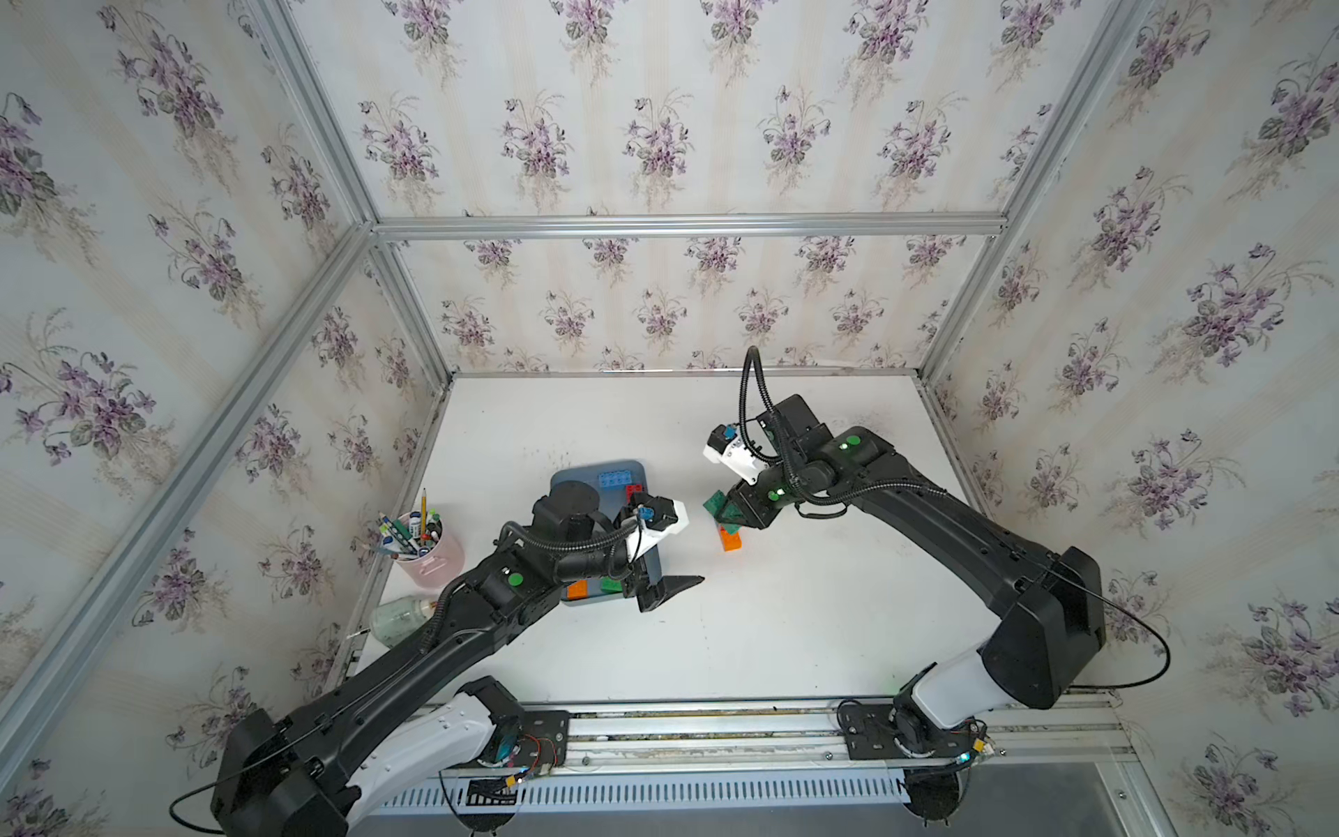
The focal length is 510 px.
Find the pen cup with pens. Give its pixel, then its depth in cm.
(425, 549), 82.1 cm
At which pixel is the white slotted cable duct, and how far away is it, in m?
(475, 794), 0.728 m
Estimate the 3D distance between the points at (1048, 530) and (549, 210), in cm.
109.1
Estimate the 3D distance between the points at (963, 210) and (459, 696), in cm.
116.1
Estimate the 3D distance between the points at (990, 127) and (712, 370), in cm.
71.0
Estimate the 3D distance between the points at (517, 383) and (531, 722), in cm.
74.7
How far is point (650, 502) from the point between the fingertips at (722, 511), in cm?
16.4
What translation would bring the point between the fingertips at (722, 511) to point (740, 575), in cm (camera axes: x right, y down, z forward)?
4.6, 14.0, 13.2
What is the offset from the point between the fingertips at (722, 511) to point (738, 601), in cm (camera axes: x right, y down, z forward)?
3.6, 17.4, 9.5
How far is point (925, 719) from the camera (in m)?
0.645
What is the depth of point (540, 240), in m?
1.034
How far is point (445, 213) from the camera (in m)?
0.968
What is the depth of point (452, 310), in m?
1.137
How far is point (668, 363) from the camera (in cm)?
126.0
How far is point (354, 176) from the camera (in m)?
0.882
